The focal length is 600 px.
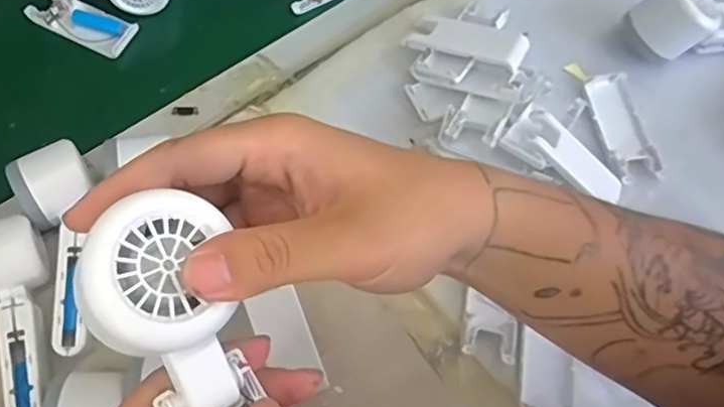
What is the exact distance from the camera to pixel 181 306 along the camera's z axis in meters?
0.201

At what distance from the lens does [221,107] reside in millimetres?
526

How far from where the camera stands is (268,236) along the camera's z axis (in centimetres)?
20.4

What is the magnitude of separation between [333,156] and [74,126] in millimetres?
369

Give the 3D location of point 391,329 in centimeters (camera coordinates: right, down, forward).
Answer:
(2.0, 9.8, 47.2)

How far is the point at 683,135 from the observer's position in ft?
1.852

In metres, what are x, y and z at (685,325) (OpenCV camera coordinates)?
(0.145, 0.056, 0.295)

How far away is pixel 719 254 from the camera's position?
30.6cm

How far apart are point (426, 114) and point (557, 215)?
0.278 metres

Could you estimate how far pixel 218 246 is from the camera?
200 mm

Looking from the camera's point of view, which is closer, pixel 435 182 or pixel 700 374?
pixel 435 182

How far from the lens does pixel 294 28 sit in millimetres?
577

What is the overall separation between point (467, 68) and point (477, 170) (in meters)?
0.295

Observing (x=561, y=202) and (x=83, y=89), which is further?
(x=83, y=89)

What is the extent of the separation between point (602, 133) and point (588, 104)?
0.094 feet

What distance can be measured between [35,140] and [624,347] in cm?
46.7

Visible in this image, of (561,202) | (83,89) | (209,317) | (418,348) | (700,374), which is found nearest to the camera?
(209,317)

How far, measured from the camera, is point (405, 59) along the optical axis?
55.3 centimetres

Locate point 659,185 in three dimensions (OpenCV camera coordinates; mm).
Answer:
(249, -15, 553)

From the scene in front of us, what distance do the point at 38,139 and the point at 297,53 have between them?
24.8 centimetres

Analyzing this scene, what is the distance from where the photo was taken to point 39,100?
0.509 metres

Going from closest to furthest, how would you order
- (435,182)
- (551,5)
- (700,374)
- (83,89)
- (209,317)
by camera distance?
1. (209,317)
2. (435,182)
3. (700,374)
4. (83,89)
5. (551,5)

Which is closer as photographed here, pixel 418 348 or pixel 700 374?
pixel 700 374
